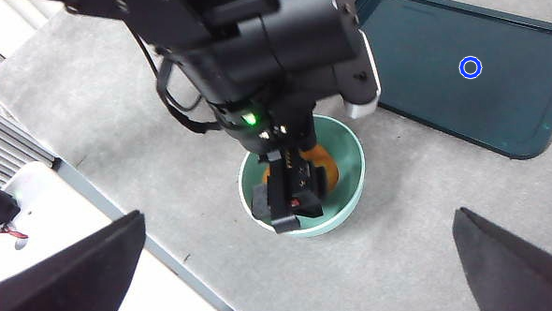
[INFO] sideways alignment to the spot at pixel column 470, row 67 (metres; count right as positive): 0.182
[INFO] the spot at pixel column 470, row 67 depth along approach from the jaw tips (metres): 0.338
